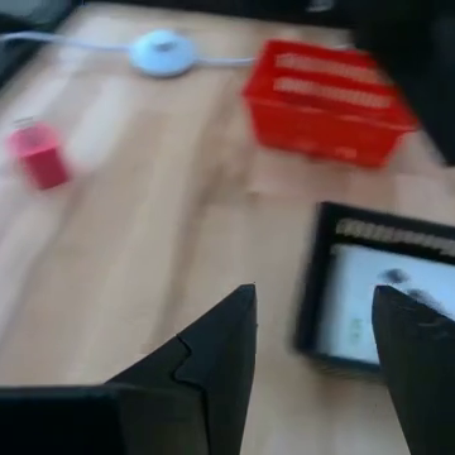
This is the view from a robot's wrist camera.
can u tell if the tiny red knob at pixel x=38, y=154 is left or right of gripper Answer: left
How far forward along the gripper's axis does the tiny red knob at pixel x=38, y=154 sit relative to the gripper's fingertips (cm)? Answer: 22
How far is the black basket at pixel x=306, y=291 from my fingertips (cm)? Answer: 14
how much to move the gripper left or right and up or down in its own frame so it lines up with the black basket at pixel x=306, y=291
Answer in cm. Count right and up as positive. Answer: (1, -6)
